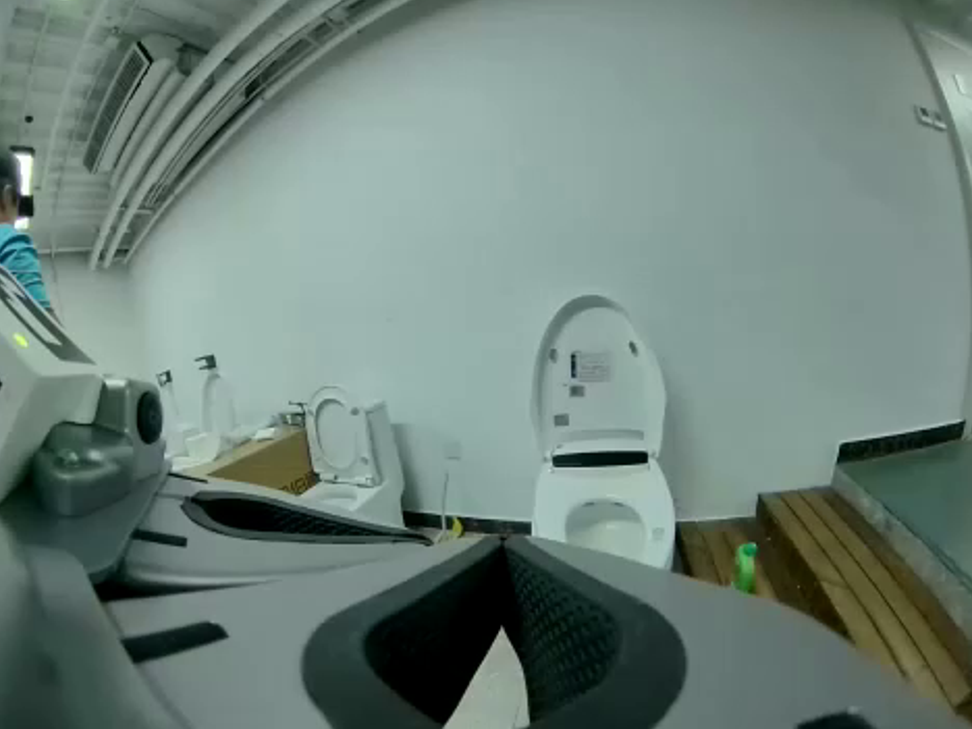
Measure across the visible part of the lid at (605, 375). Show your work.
True size ~ 41.4 cm
Opposite edges: (534, 377), (660, 375)
Size in the image = sqrt((660 - 534)**2 + (377 - 375)**2) = 126 px
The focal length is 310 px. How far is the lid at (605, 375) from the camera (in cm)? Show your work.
Distance = focal length * true size / size in the image = 310 * 41.4 / 126 = 101.9 cm
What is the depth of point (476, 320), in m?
1.16
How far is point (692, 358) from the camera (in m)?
0.99
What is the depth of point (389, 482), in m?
1.26
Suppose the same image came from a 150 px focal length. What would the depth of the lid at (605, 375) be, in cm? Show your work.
Distance = focal length * true size / size in the image = 150 * 41.4 / 126 = 49.3 cm
